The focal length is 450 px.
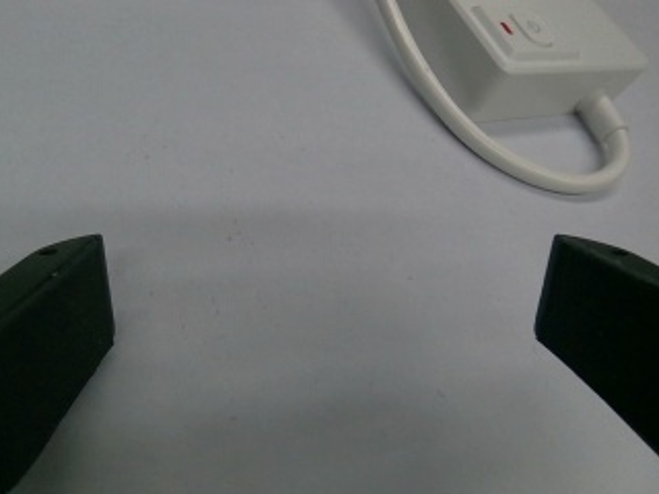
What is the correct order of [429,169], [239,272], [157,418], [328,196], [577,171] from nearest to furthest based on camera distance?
[157,418] < [239,272] < [328,196] < [429,169] < [577,171]

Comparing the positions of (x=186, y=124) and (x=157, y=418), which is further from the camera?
(x=186, y=124)

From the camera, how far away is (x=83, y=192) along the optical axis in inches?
4.32

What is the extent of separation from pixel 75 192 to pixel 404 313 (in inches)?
3.63

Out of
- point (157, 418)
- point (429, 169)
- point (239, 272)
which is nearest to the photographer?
point (157, 418)

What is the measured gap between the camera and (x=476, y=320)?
0.131m

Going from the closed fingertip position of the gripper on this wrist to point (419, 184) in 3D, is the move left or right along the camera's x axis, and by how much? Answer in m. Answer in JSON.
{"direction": "right", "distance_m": 0.028}

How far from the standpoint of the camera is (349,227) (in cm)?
13.2

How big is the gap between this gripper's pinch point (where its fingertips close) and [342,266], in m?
0.013

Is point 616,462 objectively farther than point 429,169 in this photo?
No

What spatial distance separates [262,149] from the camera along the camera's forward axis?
5.35 inches

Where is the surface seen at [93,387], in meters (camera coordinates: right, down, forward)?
(-0.050, 0.030, 0.090)

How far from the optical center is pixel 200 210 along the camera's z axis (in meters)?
0.119

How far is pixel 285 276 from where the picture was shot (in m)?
0.117

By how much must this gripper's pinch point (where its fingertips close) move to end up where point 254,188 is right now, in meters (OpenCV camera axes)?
(-0.023, -0.019, 0.016)

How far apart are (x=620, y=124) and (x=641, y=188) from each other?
0.027 metres

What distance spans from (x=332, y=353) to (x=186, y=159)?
67mm

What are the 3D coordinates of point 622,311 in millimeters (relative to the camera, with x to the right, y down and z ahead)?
(49, 11, 79)

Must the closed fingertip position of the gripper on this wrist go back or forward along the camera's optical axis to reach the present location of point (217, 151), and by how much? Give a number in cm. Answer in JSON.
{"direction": "forward", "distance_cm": 1.8}

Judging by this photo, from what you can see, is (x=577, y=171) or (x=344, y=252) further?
(x=577, y=171)

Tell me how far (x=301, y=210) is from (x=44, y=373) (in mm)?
80

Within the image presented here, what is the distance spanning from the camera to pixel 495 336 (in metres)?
0.130

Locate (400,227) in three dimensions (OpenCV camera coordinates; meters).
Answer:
(0.021, -0.006, 0.138)

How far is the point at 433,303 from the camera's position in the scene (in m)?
0.129

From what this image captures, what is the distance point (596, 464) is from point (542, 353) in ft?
0.097

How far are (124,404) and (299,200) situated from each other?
71 millimetres

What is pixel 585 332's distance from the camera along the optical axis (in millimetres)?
86
